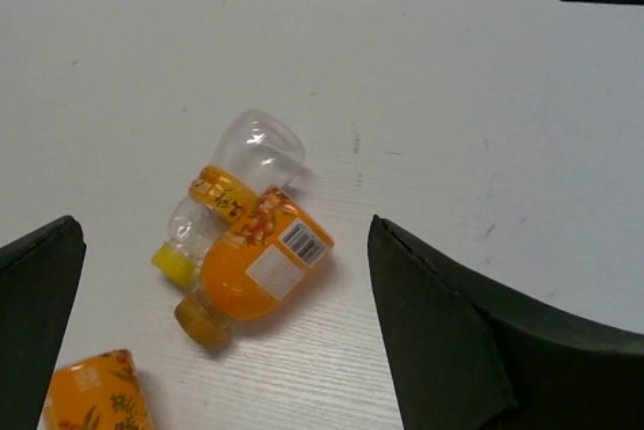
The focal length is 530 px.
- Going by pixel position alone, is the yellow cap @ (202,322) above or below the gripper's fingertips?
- Below.
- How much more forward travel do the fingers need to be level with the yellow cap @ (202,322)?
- 3 in.
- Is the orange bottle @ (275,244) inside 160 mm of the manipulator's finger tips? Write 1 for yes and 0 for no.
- 0
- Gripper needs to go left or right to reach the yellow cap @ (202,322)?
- Left.
